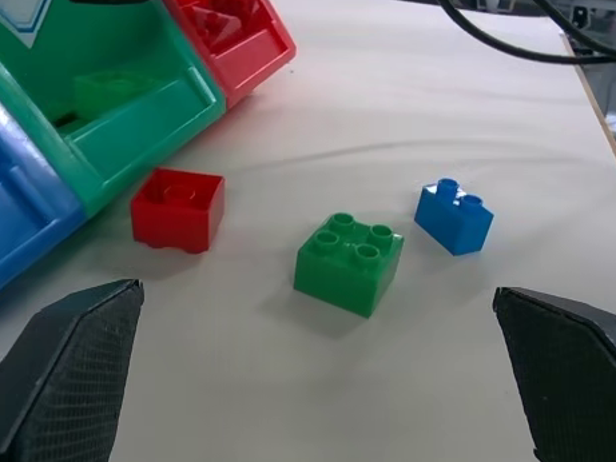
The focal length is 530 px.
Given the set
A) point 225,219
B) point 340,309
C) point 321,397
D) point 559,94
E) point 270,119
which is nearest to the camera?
point 321,397

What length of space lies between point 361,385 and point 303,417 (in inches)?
0.95

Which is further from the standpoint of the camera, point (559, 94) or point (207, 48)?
point (559, 94)

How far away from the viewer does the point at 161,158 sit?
0.772 feet

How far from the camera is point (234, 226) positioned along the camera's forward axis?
24.2cm

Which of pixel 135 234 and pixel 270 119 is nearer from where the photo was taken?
pixel 135 234

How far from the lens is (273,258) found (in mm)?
225

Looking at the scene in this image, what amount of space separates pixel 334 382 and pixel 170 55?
0.195m

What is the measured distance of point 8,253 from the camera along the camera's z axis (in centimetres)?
15.6

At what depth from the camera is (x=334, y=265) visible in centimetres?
19.5

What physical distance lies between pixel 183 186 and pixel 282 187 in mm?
64

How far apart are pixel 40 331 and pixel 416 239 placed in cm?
19.8

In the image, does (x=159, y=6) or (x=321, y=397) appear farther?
(x=159, y=6)

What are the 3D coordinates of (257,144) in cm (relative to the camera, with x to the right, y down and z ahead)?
(-3.1, -5.1, 31.7)

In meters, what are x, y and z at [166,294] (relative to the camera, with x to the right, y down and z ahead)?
(-0.055, 0.025, 0.200)

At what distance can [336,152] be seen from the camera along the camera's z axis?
0.317 meters

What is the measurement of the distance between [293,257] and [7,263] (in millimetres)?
112

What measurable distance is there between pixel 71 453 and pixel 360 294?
0.140 m

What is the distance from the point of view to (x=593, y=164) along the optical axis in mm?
336

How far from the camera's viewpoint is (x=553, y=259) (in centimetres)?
24.5

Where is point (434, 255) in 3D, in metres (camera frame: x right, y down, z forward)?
(0.057, 0.011, 0.238)

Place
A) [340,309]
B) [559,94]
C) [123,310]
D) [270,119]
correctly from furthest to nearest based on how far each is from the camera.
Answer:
[559,94], [270,119], [340,309], [123,310]

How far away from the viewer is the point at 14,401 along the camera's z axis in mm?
58
